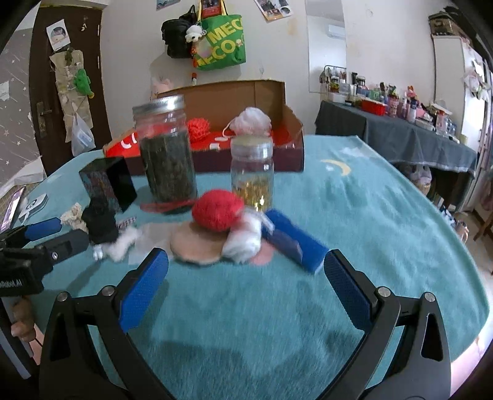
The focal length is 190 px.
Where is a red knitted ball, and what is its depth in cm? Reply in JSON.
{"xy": [216, 210], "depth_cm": 14.6}
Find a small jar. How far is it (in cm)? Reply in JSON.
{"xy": [252, 164], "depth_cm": 16.9}
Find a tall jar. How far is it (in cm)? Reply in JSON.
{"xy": [160, 120], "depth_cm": 15.3}
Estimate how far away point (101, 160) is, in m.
0.204
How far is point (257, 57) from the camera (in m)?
1.042
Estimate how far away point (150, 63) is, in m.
1.075
